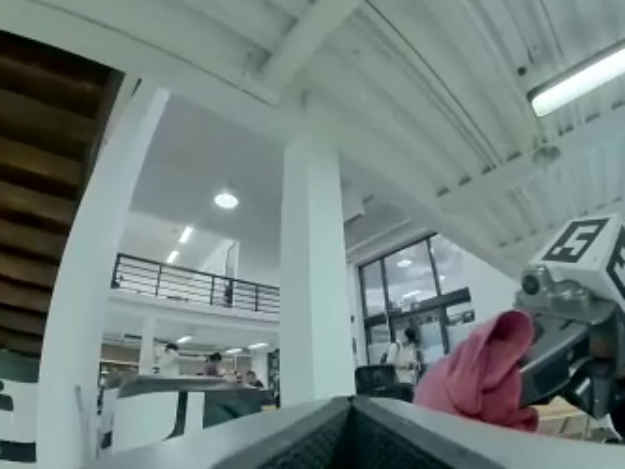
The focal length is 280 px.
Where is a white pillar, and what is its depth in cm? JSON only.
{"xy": [316, 355], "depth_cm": 105.3}
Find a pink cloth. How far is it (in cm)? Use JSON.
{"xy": [475, 381], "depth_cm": 16.6}
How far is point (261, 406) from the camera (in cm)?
126.8
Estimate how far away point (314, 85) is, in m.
1.601
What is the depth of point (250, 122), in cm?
149.3
